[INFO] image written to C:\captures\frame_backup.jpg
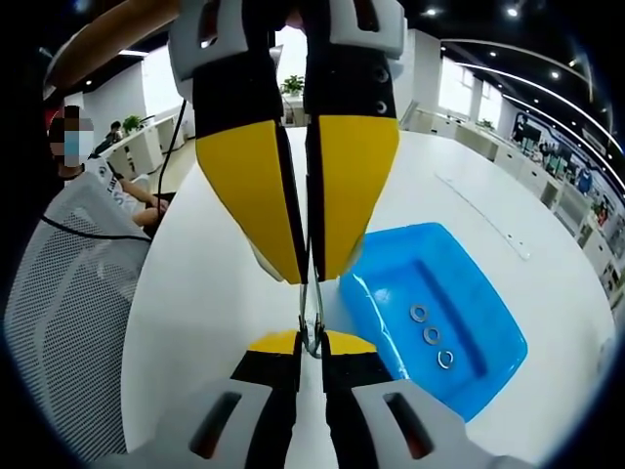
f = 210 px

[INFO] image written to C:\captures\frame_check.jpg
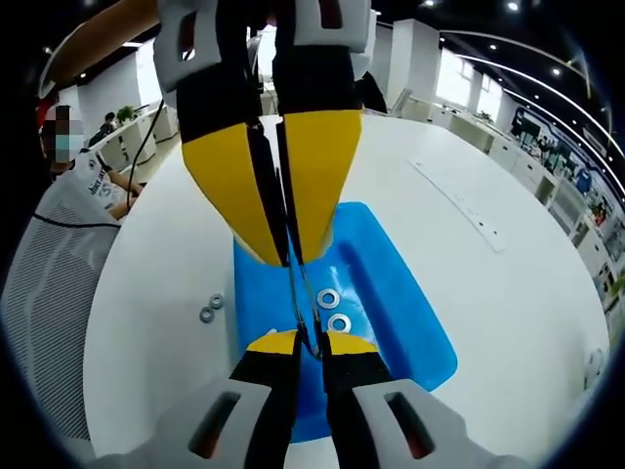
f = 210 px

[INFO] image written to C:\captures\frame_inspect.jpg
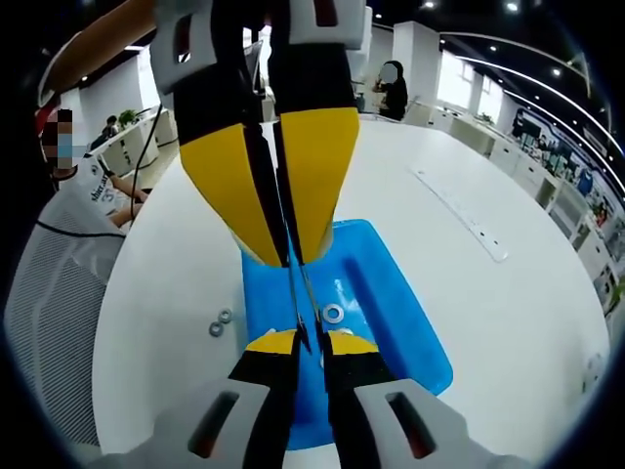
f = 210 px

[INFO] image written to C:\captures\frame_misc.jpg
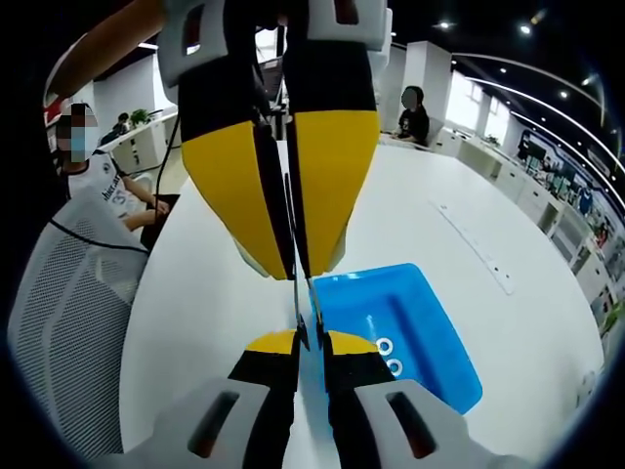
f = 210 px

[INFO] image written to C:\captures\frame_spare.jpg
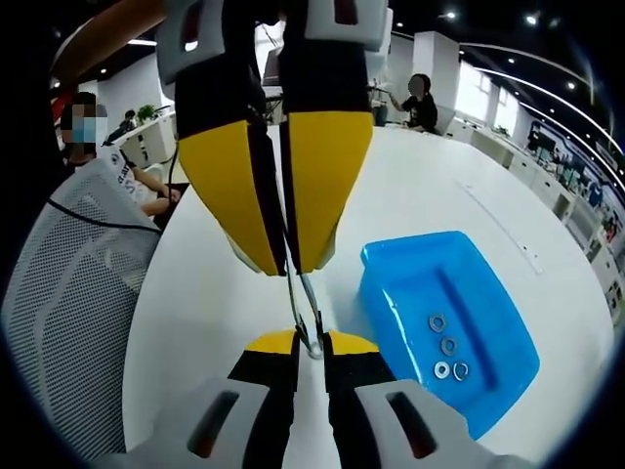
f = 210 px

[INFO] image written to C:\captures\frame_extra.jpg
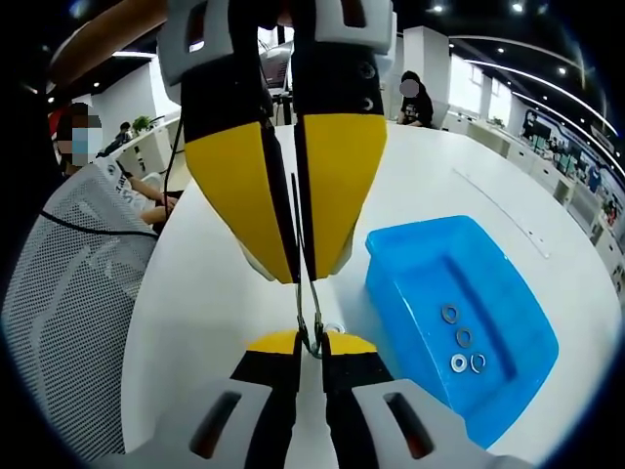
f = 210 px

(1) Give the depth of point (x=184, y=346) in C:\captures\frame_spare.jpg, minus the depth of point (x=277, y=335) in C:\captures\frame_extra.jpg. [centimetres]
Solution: 3.9 centimetres.
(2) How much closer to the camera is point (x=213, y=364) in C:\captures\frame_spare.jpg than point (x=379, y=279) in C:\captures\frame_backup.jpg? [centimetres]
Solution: 7.0 centimetres.
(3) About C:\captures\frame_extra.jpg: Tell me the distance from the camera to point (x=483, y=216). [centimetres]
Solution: 24.9 centimetres.
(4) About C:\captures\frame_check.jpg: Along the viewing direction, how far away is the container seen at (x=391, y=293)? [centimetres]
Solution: 15.3 centimetres.
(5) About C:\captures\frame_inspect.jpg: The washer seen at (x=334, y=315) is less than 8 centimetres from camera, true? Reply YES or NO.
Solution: NO.
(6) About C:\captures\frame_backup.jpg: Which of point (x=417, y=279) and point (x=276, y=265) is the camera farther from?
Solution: Point (x=417, y=279).
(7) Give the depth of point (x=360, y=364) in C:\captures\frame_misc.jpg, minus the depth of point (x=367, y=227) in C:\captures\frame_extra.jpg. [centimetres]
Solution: -16.0 centimetres.
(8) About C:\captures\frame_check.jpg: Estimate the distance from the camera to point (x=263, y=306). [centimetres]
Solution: 16.7 centimetres.
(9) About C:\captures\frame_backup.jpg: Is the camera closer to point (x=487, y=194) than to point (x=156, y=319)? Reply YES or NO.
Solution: NO.
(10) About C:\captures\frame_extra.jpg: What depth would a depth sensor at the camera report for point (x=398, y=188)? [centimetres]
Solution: 30.2 centimetres.
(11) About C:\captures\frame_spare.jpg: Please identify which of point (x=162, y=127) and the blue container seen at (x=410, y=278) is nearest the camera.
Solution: The blue container seen at (x=410, y=278).
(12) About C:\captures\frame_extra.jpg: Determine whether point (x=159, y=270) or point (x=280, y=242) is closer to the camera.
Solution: Point (x=280, y=242).
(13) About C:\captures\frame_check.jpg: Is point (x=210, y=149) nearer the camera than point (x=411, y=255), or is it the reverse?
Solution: Point (x=210, y=149).
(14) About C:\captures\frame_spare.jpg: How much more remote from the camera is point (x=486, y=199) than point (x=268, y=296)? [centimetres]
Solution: 15.8 centimetres.
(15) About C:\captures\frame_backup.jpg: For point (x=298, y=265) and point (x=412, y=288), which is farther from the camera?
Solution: Point (x=412, y=288).
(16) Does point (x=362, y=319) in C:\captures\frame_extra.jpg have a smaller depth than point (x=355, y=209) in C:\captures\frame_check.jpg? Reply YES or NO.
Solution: YES.
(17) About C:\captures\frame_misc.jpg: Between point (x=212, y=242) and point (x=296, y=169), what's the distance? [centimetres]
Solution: 28.0 centimetres.
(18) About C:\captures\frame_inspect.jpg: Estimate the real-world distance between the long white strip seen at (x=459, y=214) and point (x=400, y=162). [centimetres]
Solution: 19.9 centimetres.
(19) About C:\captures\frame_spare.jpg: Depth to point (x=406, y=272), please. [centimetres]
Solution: 18.8 centimetres.
